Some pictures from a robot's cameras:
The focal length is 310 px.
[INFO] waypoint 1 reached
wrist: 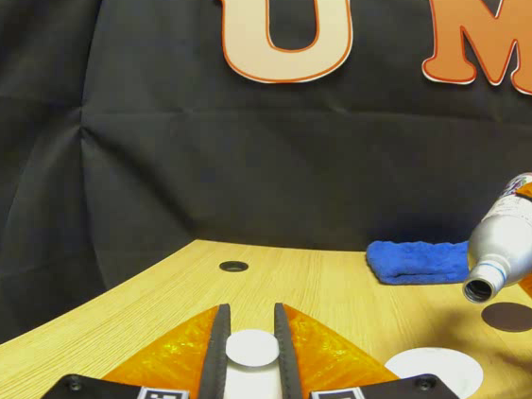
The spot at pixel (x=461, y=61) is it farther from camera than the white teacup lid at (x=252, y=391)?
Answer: Yep.
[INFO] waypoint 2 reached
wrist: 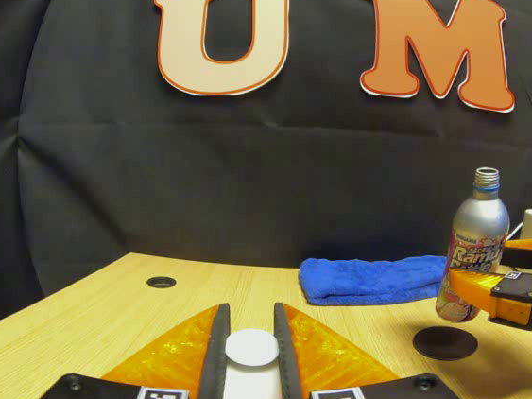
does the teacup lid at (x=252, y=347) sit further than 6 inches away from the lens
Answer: Nope.
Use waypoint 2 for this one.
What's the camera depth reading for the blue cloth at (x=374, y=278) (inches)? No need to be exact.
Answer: 20 inches.
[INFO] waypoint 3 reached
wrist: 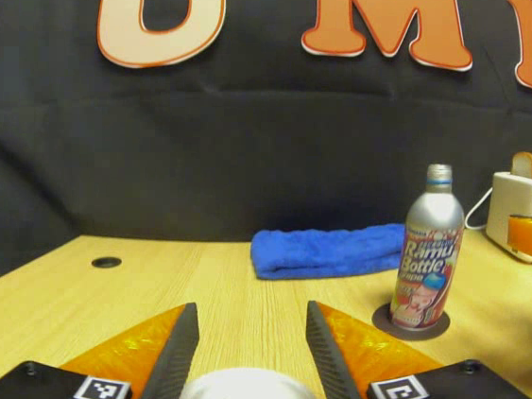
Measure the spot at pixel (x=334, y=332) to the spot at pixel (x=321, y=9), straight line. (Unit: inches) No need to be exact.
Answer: 22 inches.
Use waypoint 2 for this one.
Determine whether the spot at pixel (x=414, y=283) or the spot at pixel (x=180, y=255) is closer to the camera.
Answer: The spot at pixel (x=414, y=283).
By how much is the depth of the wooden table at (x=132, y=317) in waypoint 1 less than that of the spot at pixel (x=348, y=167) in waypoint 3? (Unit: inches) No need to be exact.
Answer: 9 inches.
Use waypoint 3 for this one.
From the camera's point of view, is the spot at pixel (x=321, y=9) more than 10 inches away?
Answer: Yep.
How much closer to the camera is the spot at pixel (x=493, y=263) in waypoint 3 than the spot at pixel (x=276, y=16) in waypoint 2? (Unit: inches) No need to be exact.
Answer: 4 inches.
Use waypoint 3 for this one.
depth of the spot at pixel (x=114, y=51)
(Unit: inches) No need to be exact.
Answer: 19 inches.
